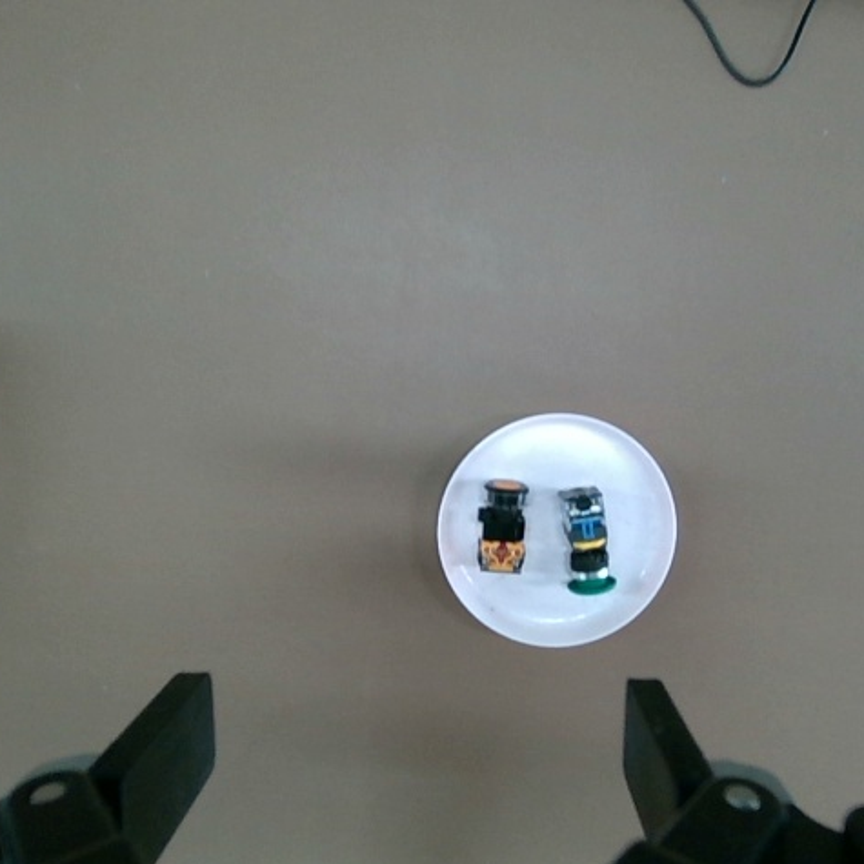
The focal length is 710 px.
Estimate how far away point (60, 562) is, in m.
0.56
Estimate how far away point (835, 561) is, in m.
0.57
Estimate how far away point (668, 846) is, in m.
0.09
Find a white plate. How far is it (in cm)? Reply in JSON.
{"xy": [559, 450], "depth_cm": 55.2}
